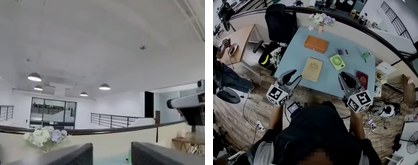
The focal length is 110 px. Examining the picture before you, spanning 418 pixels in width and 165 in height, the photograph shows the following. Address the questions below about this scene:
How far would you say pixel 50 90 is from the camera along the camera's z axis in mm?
6572

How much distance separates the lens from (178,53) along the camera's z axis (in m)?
3.388

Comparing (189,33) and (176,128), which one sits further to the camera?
(189,33)

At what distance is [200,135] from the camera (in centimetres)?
157.2

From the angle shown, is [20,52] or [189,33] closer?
[189,33]

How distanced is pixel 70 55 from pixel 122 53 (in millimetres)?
2074

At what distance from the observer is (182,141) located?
4.619 feet

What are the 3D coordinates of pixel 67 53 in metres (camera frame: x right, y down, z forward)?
(-1.367, -1.149, 4.129)

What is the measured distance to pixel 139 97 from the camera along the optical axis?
197.24 inches

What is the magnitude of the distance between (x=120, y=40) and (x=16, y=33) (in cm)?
342.0

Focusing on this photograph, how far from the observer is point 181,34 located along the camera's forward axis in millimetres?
2891

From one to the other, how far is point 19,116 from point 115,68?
20.299ft

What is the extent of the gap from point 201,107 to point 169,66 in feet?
13.232

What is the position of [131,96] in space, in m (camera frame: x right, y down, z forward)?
(1.458, 0.679, 5.408)

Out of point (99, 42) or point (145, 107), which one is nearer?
point (99, 42)

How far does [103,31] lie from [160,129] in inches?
116.85

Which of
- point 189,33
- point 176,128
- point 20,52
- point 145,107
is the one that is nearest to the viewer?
point 176,128

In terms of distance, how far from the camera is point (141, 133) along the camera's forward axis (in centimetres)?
122.4

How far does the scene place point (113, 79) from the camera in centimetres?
586.3

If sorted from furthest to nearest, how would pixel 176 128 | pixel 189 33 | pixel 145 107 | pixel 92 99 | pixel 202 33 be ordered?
pixel 92 99
pixel 145 107
pixel 189 33
pixel 202 33
pixel 176 128

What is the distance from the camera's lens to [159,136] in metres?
1.380

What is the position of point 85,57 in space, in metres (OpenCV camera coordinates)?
(-0.706, -1.009, 4.478)

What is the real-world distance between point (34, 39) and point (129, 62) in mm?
3792
